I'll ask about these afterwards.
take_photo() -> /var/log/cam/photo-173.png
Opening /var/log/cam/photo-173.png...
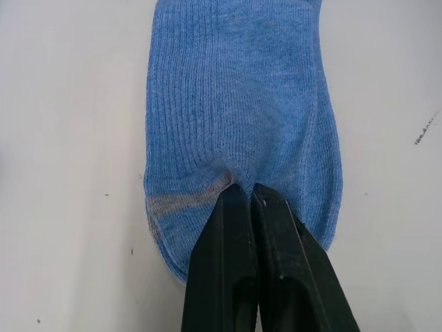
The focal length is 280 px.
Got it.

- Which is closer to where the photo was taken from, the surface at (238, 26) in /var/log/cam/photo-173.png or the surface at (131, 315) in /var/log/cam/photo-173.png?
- The surface at (131, 315) in /var/log/cam/photo-173.png is closer.
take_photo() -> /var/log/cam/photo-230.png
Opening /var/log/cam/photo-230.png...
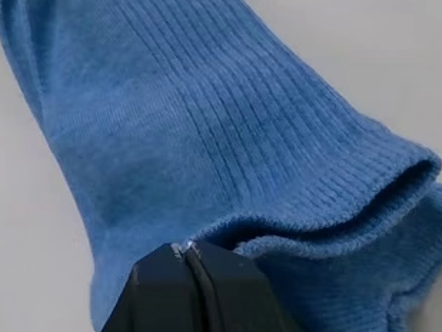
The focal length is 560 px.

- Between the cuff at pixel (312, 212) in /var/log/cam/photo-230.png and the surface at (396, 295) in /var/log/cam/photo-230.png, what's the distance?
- It comes to 36 mm.
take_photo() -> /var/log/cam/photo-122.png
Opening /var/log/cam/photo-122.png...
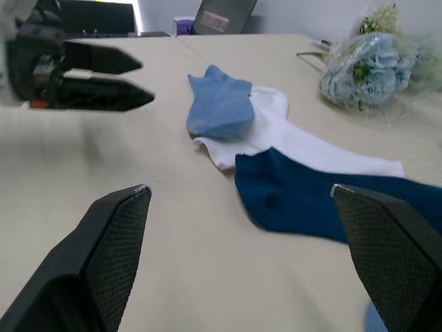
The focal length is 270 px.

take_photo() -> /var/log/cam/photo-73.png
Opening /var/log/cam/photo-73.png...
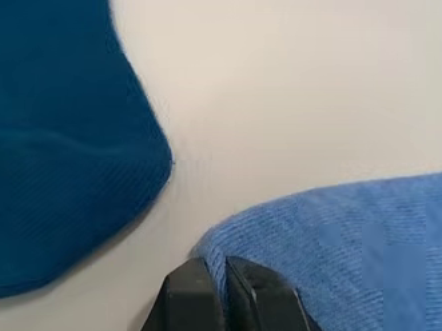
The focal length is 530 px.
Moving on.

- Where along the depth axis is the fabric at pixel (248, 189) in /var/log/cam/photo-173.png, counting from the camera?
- The depth is 90 mm.
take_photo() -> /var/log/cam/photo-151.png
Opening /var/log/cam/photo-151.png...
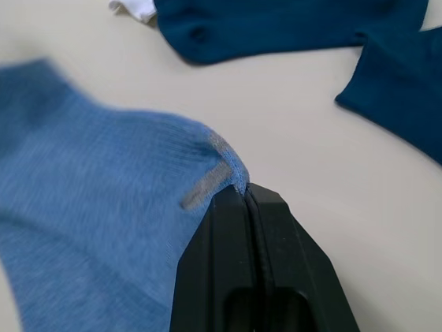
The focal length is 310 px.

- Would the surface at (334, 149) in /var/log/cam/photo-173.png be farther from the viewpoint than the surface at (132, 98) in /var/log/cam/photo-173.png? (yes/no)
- No
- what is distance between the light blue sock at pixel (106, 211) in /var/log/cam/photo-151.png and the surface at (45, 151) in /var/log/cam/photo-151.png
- It's about 69 mm.
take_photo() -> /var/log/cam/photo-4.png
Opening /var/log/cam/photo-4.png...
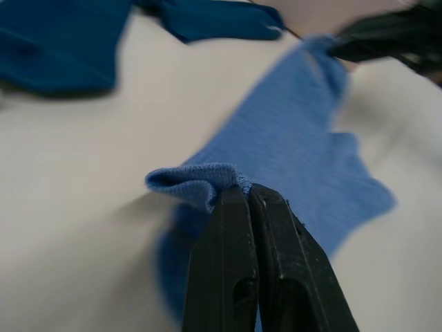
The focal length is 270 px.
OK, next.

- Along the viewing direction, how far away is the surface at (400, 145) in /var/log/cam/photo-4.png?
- The depth is 302 mm.
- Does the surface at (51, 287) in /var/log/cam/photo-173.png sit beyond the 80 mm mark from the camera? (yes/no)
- Yes
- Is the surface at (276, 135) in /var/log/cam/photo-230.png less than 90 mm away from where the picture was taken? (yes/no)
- No
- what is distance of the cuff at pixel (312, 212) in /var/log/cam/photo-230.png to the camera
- Approximately 106 mm.
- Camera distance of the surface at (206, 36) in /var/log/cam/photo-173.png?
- 131 mm.
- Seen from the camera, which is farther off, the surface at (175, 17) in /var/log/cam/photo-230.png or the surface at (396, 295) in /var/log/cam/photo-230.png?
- The surface at (175, 17) in /var/log/cam/photo-230.png.
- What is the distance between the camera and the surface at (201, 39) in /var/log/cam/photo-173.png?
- The surface at (201, 39) in /var/log/cam/photo-173.png sits about 131 mm away.
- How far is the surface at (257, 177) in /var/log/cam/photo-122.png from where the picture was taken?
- I'd estimate 243 mm.
